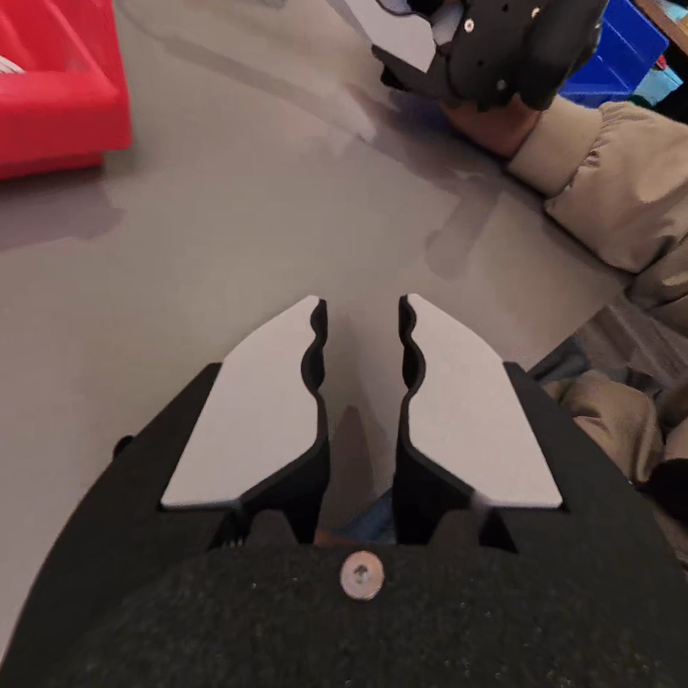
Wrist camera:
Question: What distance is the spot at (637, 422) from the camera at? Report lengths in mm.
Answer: I'd say 263 millimeters.

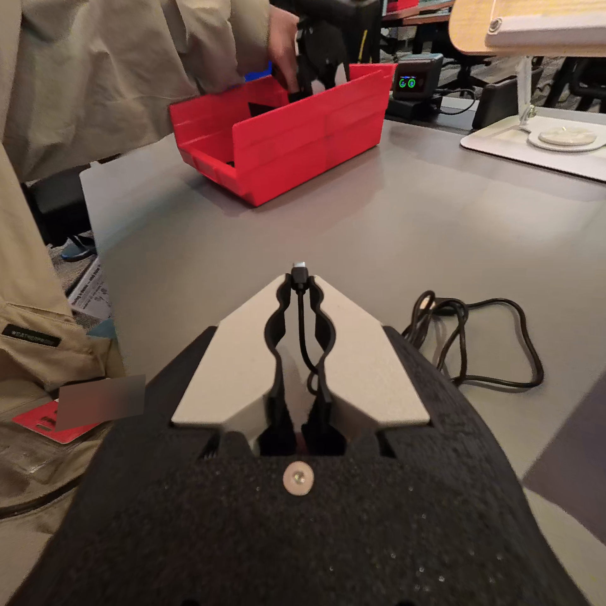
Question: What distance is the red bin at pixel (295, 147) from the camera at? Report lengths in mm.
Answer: I'd say 340 millimeters.

